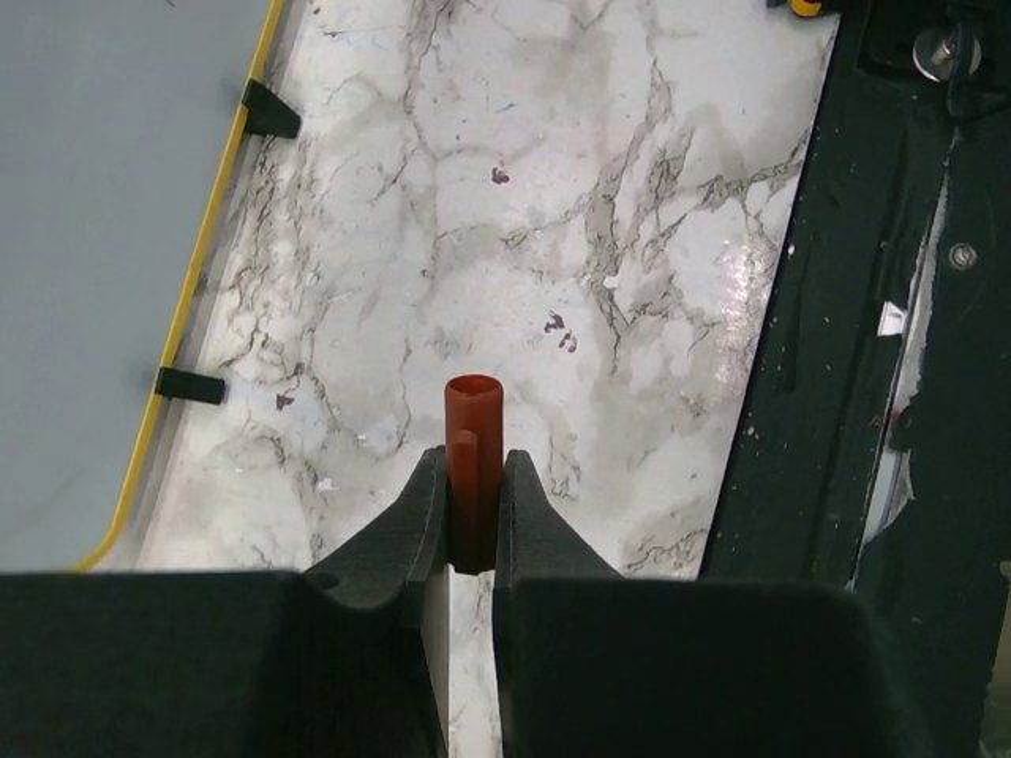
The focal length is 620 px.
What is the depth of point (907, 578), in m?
0.265
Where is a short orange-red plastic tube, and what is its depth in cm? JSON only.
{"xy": [471, 414], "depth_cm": 11.1}
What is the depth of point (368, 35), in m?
0.320
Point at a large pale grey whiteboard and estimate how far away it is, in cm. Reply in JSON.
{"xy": [111, 176], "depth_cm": 24.6}
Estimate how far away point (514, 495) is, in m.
0.112
